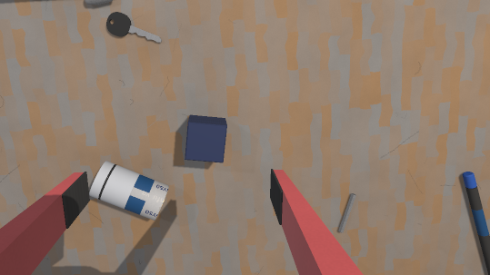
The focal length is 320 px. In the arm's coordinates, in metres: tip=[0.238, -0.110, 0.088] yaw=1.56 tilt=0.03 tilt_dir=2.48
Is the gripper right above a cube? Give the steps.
Cube: at (205, 139)
Where the gripper would land: (191, 126)
Offset right in the image ≈ 0.011 m
Offset up in the image ≈ -0.011 m
Image right, in the arm's axes = (cos(yaw), sin(yaw)) = (cos(1.56), sin(1.56)) = (0.011, 1.000)
Image up, in the arm's axes = (-sin(yaw), cos(yaw)) = (-1.000, 0.011)
Move = offset right × image right + offset up × image up = 0.011 × (0.011, 1.000) + (-0.011) × (-1.000, 0.011) = (0.011, 0.011) m
Target = tip + move = (0.238, -0.110) + (0.011, 0.011) = (0.249, -0.099) m
Length of the move = √(0.011² + 0.011²) = 0.016 m
Lined up (within 0.02 m)? 0.016 < 0.02, so yes
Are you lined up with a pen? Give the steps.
Pen: at (482, 230)
Where the gripper would land: (191, 126)
Offset right in the image ≈ 0.284 m
Offset up in the image ≈ -0.116 m
Image right, in the arm's axes = (cos(yaw), sin(yaw)) = (cos(1.56), sin(1.56)) = (0.011, 1.000)
Image up, in the arm's axes = (-sin(yaw), cos(yaw)) = (-1.000, 0.011)
Move = offset right × image right + offset up × image up = 0.284 × (0.011, 1.000) + (-0.116) × (-1.000, 0.011) = (0.119, 0.283) m
Target = tip + move = (0.238, -0.110) + (0.119, 0.283) = (0.357, 0.173) m
Length of the move = √(0.119² + 0.283²) = 0.307 m
Lined up (within 0.02 m)? 0.307 ≥ 0.02, so no
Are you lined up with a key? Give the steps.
Key: at (125, 26)
Where the gripper would land: (191, 126)
Offset right in the image ≈ -0.056 m
Offset up in the image ≈ 0.080 m
Image right, in the arm's axes = (cos(yaw), sin(yaw)) = (cos(1.56), sin(1.56)) = (0.011, 1.000)
Image up, in the arm's axes = (-sin(yaw), cos(yaw)) = (-1.000, 0.011)
Move = offset right × image right + offset up × image up = -0.056 × (0.011, 1.000) + 0.080 × (-1.000, 0.011) = (-0.081, -0.055) m
Target = tip + move = (0.238, -0.110) + (-0.081, -0.055) = (0.157, -0.165) m
Length of the move = √((-0.081)² + (-0.055)²) = 0.098 m
Lined up (within 0.02 m)? 0.098 ≥ 0.02, so no
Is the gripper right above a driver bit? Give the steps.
Driver bit: at (347, 212)
Where the gripper would land: (191, 126)
Offset right in the image ≈ 0.148 m
Offset up in the image ≈ -0.096 m
Image right, in the arm's axes = (cos(yaw), sin(yaw)) = (cos(1.56), sin(1.56)) = (0.011, 1.000)
Image up, in the arm's axes = (-sin(yaw), cos(yaw)) = (-1.000, 0.011)
Move = offset right × image right + offset up × image up = 0.148 × (0.011, 1.000) + (-0.096) × (-1.000, 0.011) = (0.098, 0.147) m
Target = tip + move = (0.238, -0.110) + (0.098, 0.147) = (0.336, 0.037) m
Length of the move = √(0.098² + 0.147²) = 0.177 m
Lined up (within 0.02 m)? 0.177 ≥ 0.02, so no
